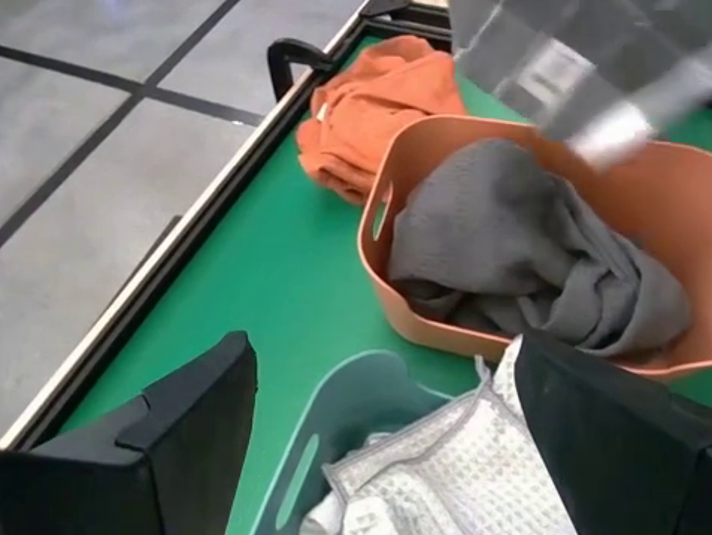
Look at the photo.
Q: Check: the spot at x=117, y=30 nearer than 4.9 metres to camera?
Options: No | Yes
A: Yes
Q: Check: the spot at x=199, y=286 nearer than 0.2 metres to camera?
Options: No | Yes
A: No
Q: Check: the spot at x=99, y=96 nearer than 5 metres to camera?
Options: No | Yes
A: Yes
Q: Check: the spot at x=147, y=36 nearer than 1.1 metres to camera?
Options: No | Yes
A: No
Q: Check: the spot at x=3, y=76 nearer than 4 metres to camera?
Options: Yes | No
A: Yes
